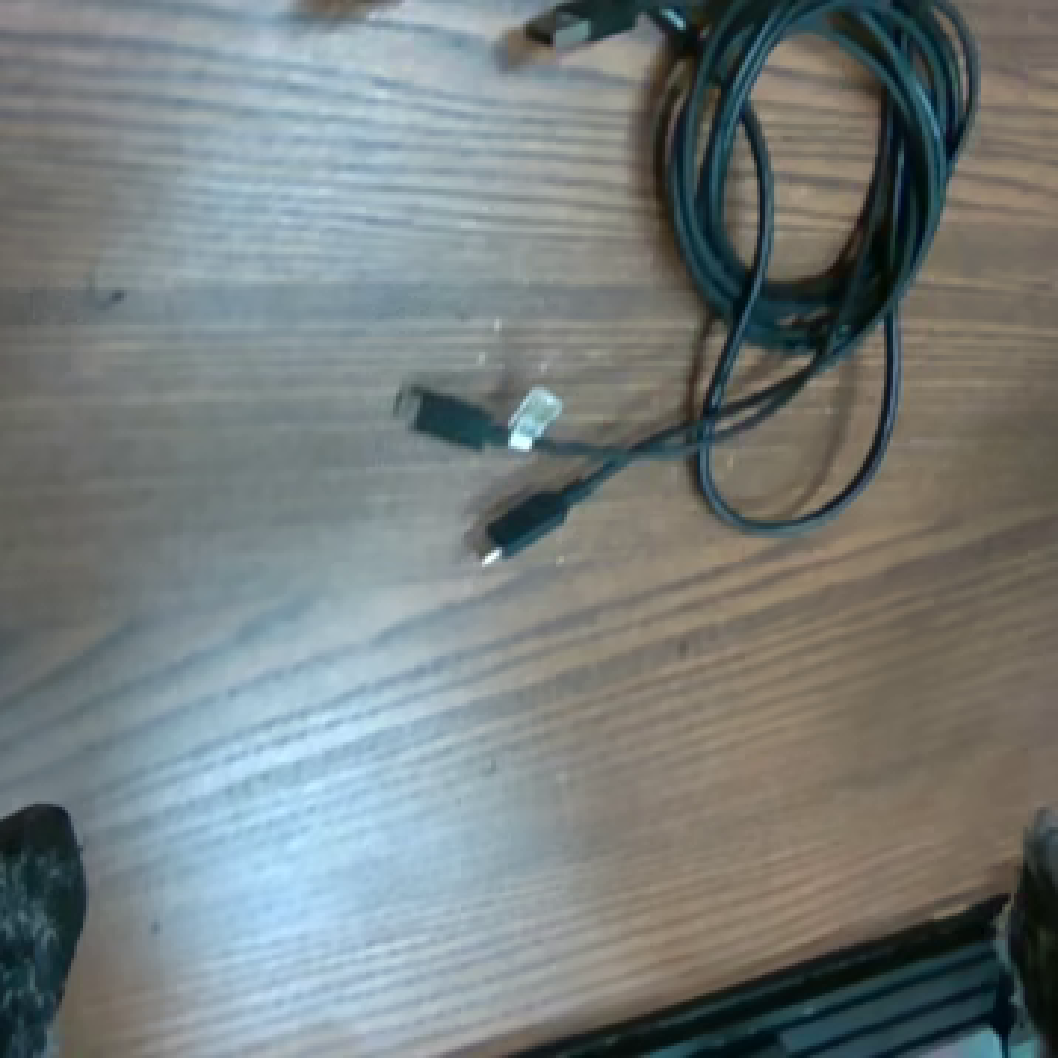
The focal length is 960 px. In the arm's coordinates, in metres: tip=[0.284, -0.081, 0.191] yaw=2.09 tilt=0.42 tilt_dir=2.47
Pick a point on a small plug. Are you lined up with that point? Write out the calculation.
Small plug: pixel (441, 412)
Spot straight below the gripper: (281, 451)
Error right in the image ≈ 0.045 m
Error up in the image ≈ 0.009 m
Image right, in the arm's axes = (cos(yaw), sin(yaw)) = (cos(2.09), sin(2.09)) = (-0.496, 0.868)
Image up, in the arm's axes = (-sin(yaw), cos(yaw)) = (-0.868, -0.496)
Move = error right × image right + error up × image up = 0.045 × (-0.496, 0.868) + 0.009 × (-0.868, -0.496) = (-0.030, 0.035) m
New position = tip + move = (0.284, -0.081) + (-0.030, 0.035) = (0.254, -0.046) m
Distance to move = √((-0.030)² + 0.035²) = 0.046 m
Lined up (within 0.02 m)? 0.046 ≥ 0.02, so no
